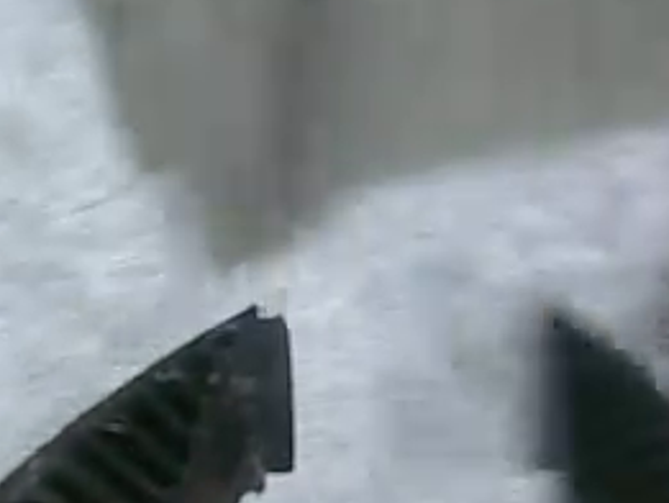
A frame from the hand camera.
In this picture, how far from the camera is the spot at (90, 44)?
0.148 m.
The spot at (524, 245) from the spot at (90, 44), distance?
0.066 m.
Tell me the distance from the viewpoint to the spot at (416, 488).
0.186 m.
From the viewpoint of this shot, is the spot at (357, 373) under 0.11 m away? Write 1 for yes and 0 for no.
0
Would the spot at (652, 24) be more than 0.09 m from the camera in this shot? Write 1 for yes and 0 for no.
1
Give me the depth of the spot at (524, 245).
0.166 m.
